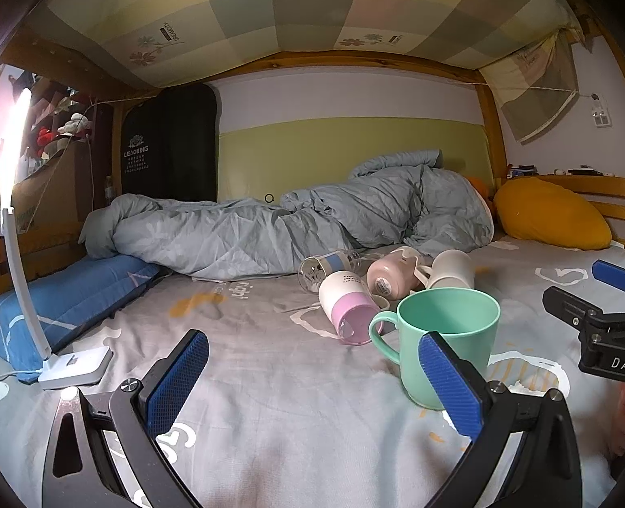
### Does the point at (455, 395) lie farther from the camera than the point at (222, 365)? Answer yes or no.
no

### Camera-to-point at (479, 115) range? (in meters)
1.028

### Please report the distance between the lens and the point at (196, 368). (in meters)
0.091

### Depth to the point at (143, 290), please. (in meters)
0.569

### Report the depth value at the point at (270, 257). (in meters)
0.618

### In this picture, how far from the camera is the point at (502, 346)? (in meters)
0.214

